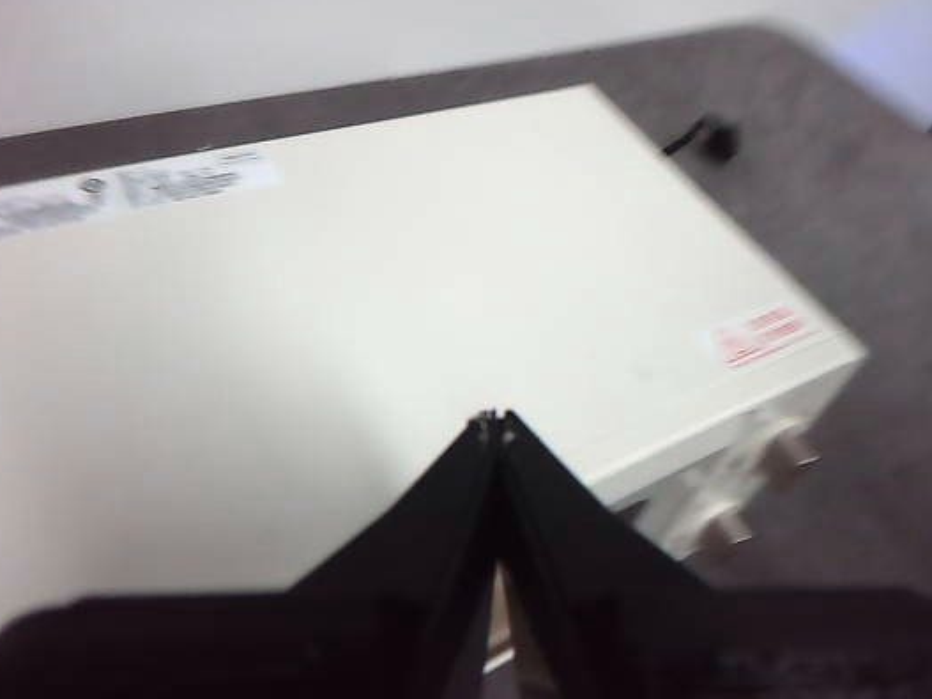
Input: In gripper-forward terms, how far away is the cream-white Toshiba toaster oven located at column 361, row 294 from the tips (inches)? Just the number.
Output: 7.2
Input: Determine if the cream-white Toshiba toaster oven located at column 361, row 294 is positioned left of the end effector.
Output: yes
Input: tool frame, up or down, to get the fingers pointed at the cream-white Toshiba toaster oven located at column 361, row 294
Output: down
